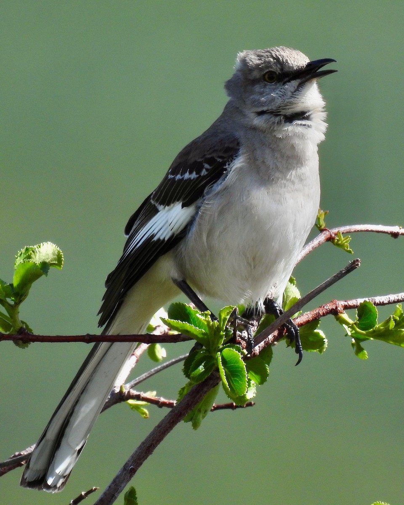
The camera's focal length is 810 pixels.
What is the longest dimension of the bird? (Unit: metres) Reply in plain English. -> Estimated 0.220 metres.
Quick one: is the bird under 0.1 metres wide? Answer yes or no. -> Yes.
